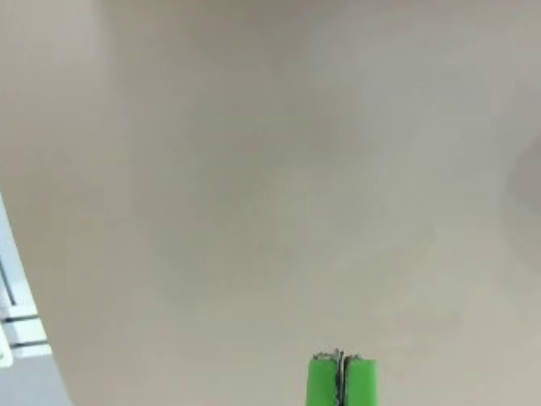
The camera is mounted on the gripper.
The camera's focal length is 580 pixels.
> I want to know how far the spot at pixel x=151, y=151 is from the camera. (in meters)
Estimated at 0.364 m.
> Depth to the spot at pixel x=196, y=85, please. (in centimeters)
Roughly 35.3 cm.
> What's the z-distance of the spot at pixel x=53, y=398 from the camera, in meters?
About 1.314 m.
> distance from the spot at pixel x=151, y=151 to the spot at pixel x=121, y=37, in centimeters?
Around 7.4 cm.
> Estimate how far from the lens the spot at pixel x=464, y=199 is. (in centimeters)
Estimated at 38.0 cm.
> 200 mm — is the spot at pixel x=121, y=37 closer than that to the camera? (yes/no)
no
